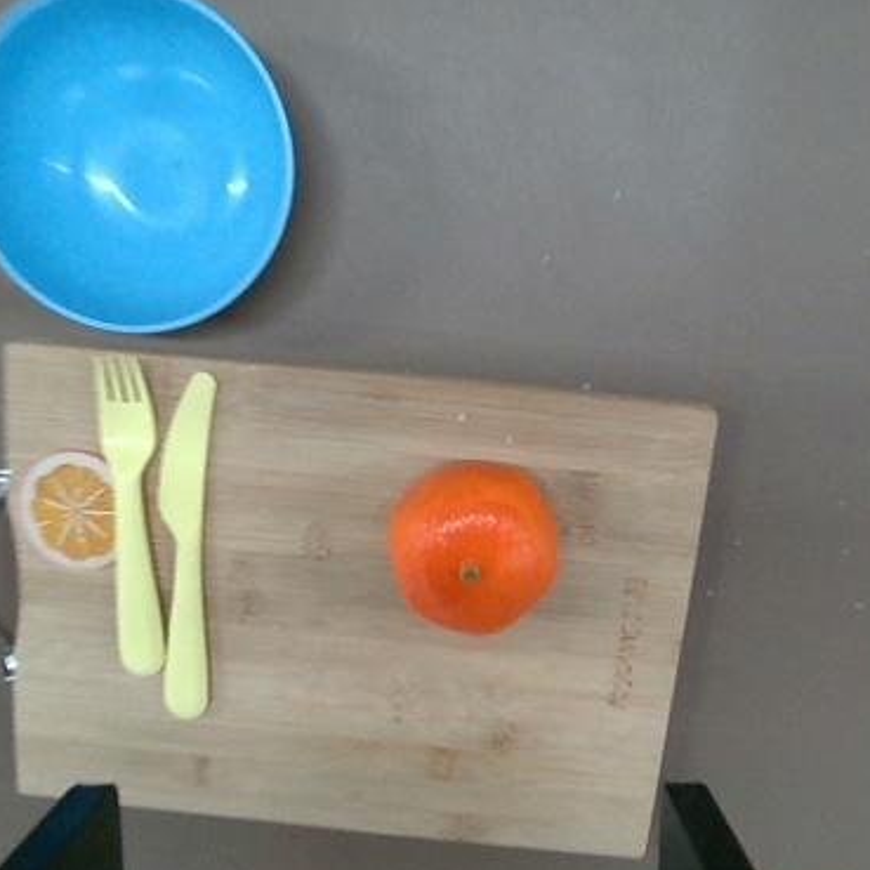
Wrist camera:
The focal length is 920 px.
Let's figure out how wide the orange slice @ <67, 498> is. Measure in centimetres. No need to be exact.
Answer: The span of the orange slice @ <67, 498> from edge to edge is 5 centimeters.
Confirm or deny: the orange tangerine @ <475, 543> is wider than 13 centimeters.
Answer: no
